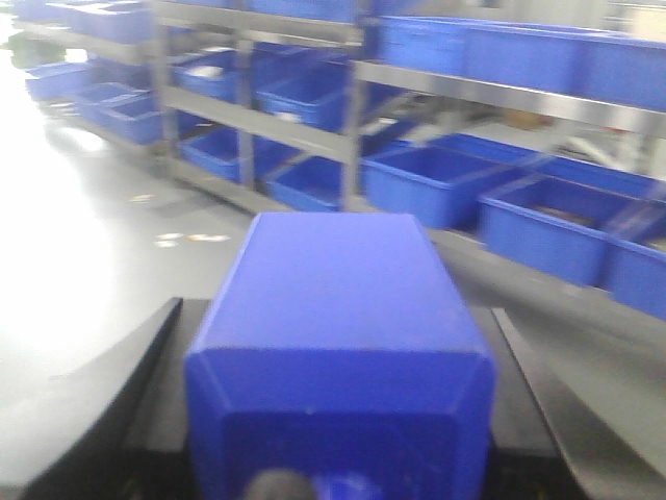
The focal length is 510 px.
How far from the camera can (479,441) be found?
7.2 cm

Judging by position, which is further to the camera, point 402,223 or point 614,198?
point 614,198

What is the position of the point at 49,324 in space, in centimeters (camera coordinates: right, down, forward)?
(-104.0, 37.4, 198.2)

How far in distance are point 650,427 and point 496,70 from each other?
114.2 centimetres

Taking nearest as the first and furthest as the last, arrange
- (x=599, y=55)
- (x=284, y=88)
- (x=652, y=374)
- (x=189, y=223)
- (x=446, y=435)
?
1. (x=446, y=435)
2. (x=599, y=55)
3. (x=652, y=374)
4. (x=284, y=88)
5. (x=189, y=223)

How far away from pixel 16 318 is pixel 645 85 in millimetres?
2222

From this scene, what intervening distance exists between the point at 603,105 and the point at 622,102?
0.191 ft

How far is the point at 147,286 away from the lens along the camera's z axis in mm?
2202

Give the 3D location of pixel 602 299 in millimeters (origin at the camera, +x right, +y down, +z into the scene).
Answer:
(776, 201, 1431)

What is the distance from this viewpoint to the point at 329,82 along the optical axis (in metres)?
2.322

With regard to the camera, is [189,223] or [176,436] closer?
[176,436]

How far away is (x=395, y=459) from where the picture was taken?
0.071m

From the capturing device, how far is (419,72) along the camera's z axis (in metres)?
1.577

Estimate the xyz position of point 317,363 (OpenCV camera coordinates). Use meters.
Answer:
(0.000, 0.019, 0.073)

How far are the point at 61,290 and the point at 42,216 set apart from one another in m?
0.815

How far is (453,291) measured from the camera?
0.091 metres

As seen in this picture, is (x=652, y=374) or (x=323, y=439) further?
(x=652, y=374)

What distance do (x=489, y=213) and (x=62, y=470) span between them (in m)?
1.639

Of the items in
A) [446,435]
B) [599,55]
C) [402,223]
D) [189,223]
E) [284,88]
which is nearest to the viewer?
[446,435]

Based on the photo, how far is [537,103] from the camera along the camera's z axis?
1.372m

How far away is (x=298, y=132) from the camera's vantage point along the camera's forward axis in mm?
2106

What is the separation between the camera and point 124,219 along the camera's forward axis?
274.5 centimetres

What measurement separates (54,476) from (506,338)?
0.262ft
